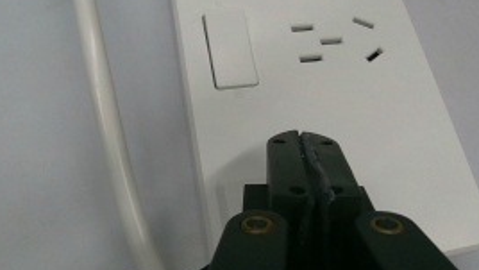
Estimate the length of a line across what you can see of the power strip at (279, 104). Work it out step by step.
True size ≈ 8.0 cm
Endpoints: (190, 118), (434, 82)
Size in the image = sqrt((434 - 190)^2 + (118 - 82)^2) = 247 px
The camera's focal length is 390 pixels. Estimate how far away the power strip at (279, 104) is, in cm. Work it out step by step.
Distance from the camera = focal length * true size / size in the image = 390 * 8.0 / 247 = 12.6 cm
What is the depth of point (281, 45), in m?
0.127
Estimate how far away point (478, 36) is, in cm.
18.0
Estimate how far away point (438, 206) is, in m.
0.113
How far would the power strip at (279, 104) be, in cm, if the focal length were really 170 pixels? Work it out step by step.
Distance from the camera = focal length * true size / size in the image = 170 * 8.0 / 247 = 5.5 cm
